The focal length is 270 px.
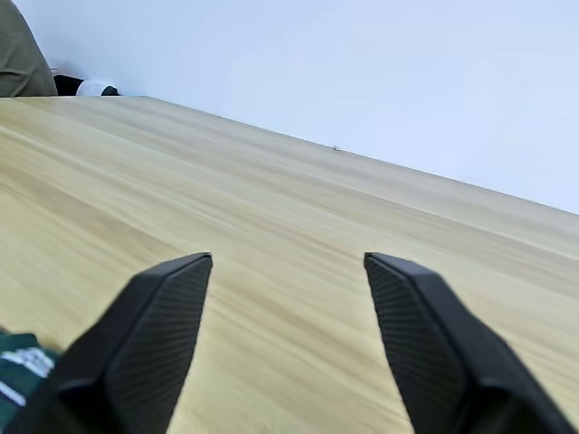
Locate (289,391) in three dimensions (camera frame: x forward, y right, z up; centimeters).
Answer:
(16.4, 0.0, -9.4)

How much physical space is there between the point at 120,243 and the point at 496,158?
0.651 meters

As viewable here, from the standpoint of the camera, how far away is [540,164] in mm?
515

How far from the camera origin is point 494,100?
0.502m

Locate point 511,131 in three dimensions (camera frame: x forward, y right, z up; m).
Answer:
(0.512, 0.415, 0.192)

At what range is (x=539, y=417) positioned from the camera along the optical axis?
0.043 meters

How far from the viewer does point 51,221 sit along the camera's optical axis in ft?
0.893

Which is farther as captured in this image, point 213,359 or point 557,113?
point 557,113

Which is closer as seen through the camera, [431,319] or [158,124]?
[431,319]

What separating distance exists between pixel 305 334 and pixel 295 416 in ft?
0.181

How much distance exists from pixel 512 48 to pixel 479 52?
0.049m

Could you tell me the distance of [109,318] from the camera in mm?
61

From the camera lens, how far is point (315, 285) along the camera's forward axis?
0.818 feet

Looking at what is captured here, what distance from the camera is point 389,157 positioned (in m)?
0.619

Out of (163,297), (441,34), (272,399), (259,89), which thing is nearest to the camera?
(163,297)

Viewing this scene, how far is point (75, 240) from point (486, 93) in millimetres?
666

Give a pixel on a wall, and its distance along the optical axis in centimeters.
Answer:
[363, 63], 56.1 centimeters

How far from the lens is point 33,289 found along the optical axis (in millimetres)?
203
